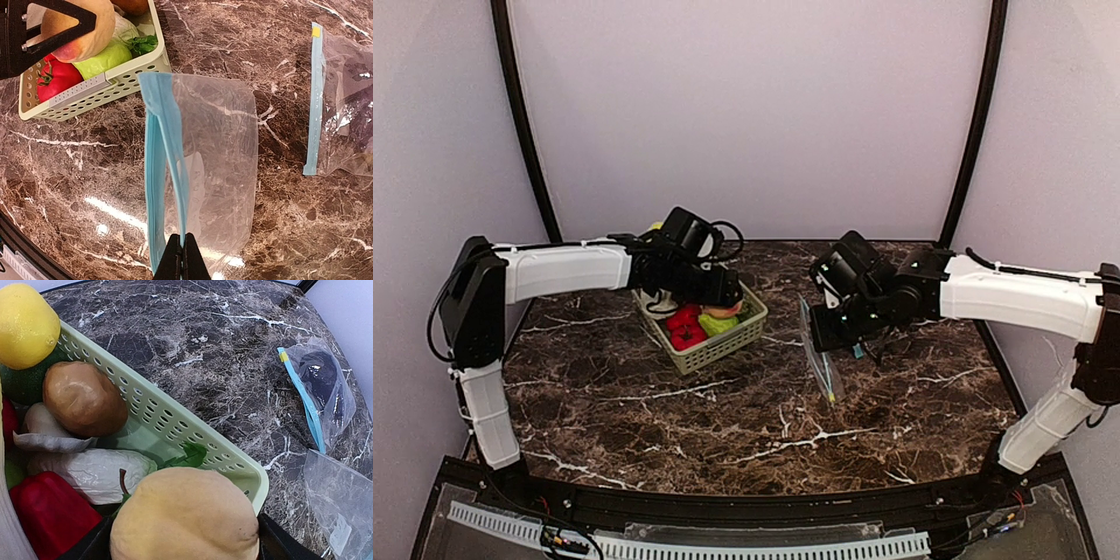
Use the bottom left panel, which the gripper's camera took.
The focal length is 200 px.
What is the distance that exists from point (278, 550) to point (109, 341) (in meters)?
0.27

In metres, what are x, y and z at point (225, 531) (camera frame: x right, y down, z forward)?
(0.015, 0.042, 0.067)

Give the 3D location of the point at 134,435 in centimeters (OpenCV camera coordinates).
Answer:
(-5.6, 1.7, 21.0)

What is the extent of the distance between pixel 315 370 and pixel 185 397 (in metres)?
0.21

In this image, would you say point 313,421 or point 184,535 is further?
point 313,421

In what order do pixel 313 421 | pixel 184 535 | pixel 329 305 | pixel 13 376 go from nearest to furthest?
pixel 184 535 → pixel 13 376 → pixel 313 421 → pixel 329 305

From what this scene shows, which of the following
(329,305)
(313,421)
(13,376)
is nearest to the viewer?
(13,376)

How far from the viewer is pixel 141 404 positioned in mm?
171

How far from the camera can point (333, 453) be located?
0.30 meters

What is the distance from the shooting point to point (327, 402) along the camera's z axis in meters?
0.26

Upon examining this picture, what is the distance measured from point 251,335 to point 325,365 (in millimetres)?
136

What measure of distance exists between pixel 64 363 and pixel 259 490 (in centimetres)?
17.9

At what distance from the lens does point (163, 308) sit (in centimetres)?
27.6

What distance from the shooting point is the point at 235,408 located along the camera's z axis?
0.26 metres

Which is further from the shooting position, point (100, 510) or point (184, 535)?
point (100, 510)

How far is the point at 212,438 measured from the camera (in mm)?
150

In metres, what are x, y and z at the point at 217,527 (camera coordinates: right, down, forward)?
(0.012, 0.040, 0.067)

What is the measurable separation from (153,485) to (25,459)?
0.483ft

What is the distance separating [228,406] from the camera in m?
0.26

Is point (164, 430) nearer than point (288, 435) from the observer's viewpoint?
Yes

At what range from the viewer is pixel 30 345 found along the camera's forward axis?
10.4 cm

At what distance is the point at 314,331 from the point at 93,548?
22.06 inches

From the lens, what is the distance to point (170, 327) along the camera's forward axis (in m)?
0.27
